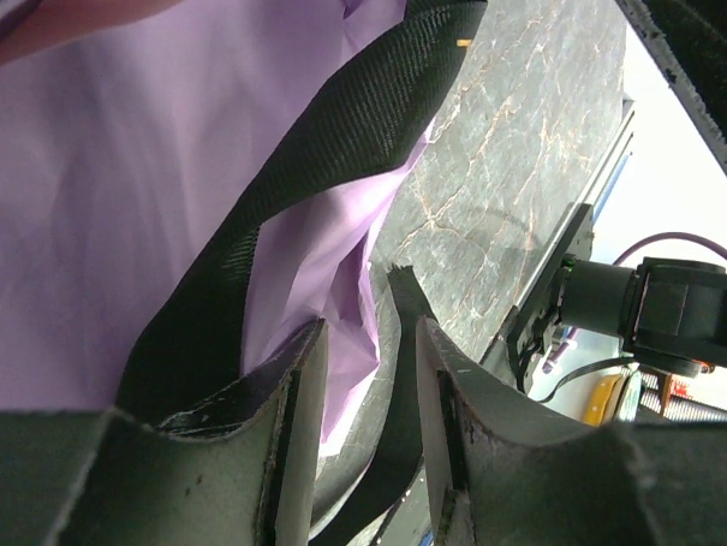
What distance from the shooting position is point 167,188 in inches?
5.04

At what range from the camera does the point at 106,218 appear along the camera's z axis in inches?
4.73

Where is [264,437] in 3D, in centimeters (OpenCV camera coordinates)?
(-1.4, 2.4, 6.9)

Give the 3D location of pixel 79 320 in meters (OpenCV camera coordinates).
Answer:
(-0.073, 0.012, 0.122)

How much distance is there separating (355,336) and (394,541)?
0.192 meters

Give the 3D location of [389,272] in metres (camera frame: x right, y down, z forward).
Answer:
(0.013, 0.000, 0.228)

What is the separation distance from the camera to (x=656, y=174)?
24.72 inches

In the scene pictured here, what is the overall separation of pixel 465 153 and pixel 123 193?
192 mm

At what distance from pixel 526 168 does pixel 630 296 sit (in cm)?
14.5

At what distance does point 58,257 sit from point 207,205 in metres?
0.041

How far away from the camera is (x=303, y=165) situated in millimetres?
101

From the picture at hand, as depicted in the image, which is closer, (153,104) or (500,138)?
(153,104)

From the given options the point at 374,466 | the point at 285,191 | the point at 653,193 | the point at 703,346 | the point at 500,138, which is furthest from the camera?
the point at 653,193

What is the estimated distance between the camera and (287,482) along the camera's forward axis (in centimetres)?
8.2

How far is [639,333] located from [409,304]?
0.777 ft

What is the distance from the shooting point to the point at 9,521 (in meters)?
0.030

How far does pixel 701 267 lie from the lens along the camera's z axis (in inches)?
13.60

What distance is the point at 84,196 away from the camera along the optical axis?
11.5 cm

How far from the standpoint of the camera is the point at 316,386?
0.120 m

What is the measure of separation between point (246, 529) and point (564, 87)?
399 mm

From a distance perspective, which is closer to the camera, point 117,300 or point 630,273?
point 117,300

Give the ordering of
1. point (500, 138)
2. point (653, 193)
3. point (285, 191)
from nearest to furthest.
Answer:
point (285, 191), point (500, 138), point (653, 193)

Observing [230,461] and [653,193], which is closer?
[230,461]
